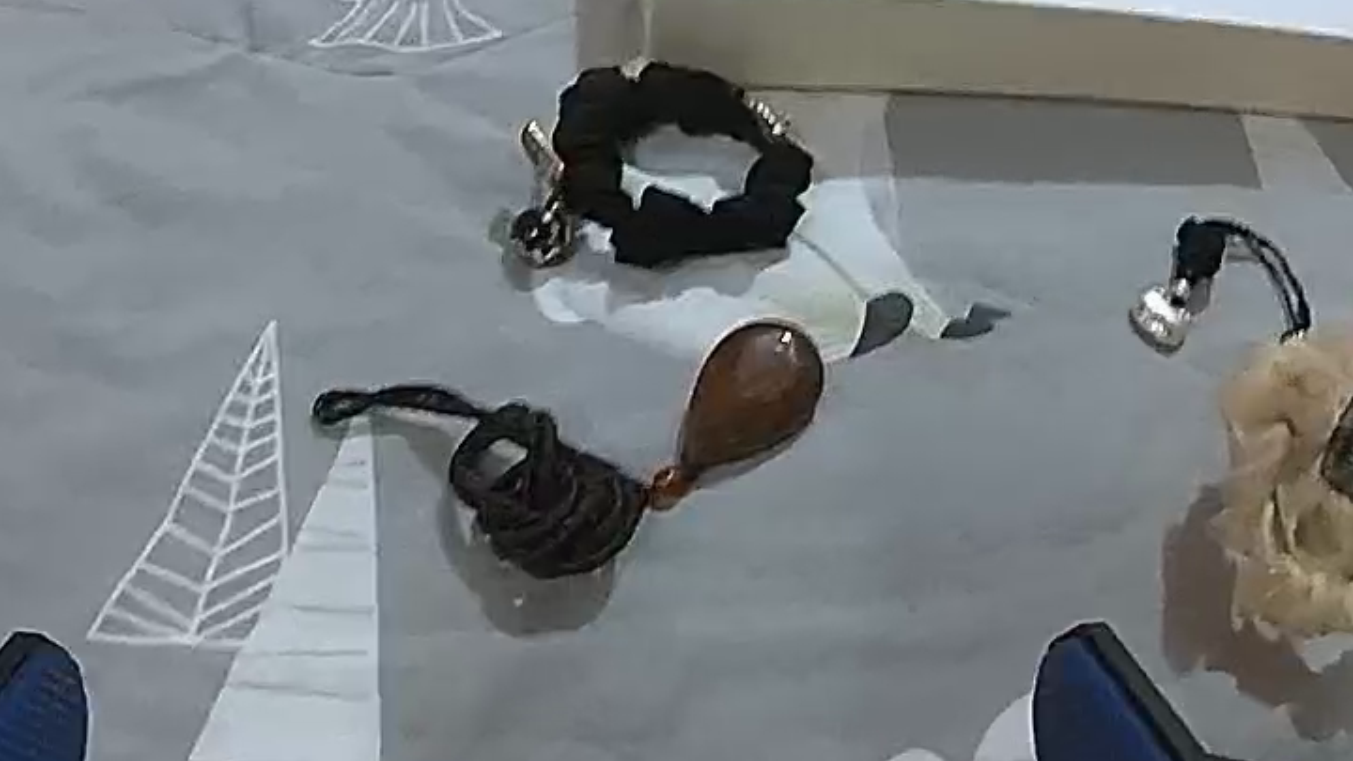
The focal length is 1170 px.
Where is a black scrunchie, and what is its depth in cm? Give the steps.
Position in the image: (609, 108)
Endpoints: (561, 168), (811, 159)
Size in the image = sqrt((811 - 561)^2 + (168 - 159)^2) = 250 px
True size ≈ 6.0 cm
Distance = focal length * true size / size in the image = 1170 * 6.0 / 250 = 28.1 cm
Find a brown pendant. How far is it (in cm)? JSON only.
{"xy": [756, 388], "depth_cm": 23.8}
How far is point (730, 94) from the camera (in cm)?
28.5
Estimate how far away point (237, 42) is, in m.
0.321
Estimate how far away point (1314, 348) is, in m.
0.220
